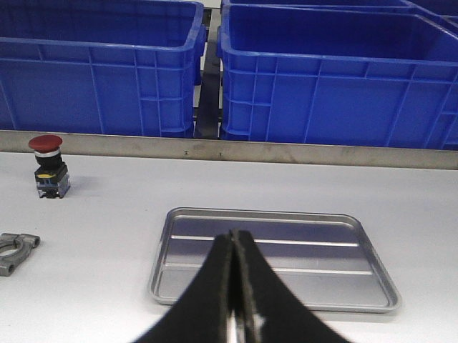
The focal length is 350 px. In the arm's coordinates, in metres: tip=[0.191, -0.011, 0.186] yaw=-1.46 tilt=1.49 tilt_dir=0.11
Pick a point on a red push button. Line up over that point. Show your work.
Red push button: pixel (49, 166)
Where the gripper would land: below the picture
Gap right in the picture ≈ -0.227 m
Gap up in the picture ≈ 0.310 m
Picture right, in the arm's axes = (cos(yaw), sin(yaw)) = (cos(-1.46), sin(-1.46)) = (0.111, -0.994)
Picture up, in the arm's axes = (-sin(yaw), cos(yaw)) = (0.994, 0.111)
Move = gap right × picture right + gap up × picture up = -0.227 × (0.111, -0.994) + 0.310 × (0.994, 0.111) = (0.283, 0.260) m
New position = tip + move = (0.191, -0.011) + (0.283, 0.260) = (0.474, 0.249) m
Length of the move = √(0.283² + 0.260²) = 0.384 m
Lined up to begin with (within 0.02 m)? 0.384 ≥ 0.02, so no
